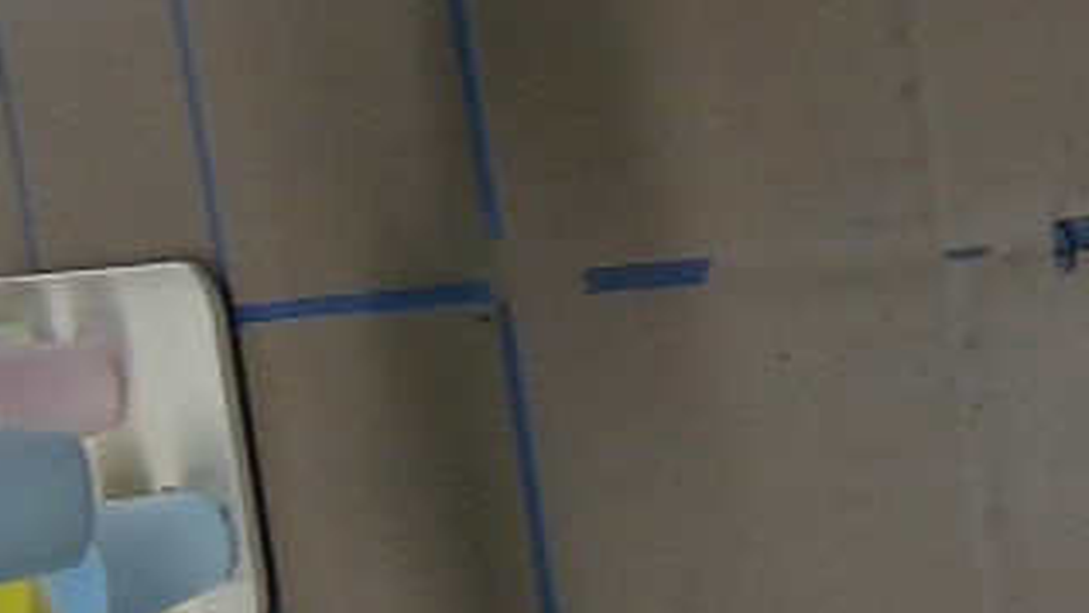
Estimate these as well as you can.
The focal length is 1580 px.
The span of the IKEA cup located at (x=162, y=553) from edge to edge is 6.8 cm.
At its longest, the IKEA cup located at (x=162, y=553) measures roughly 10.0 cm.
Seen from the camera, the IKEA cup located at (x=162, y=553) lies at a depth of 87.0 cm.
